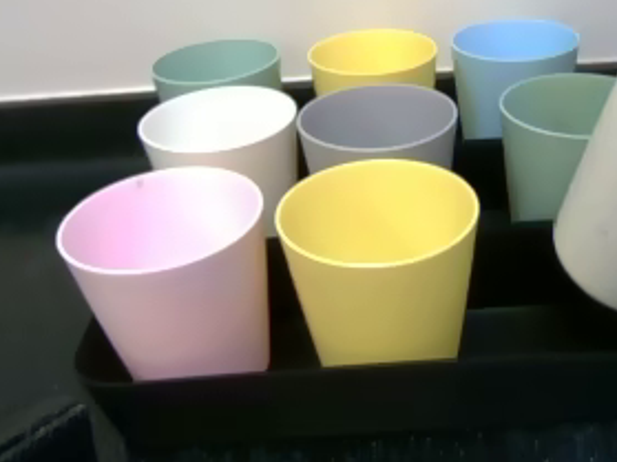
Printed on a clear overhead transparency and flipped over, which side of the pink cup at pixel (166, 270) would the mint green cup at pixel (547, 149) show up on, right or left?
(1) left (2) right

1

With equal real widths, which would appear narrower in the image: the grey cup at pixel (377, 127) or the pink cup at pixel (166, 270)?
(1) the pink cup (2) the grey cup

2

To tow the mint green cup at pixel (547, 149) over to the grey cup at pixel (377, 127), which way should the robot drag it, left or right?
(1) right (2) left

2

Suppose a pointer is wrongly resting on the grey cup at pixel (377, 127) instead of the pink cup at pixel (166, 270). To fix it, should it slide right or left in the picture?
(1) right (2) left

2

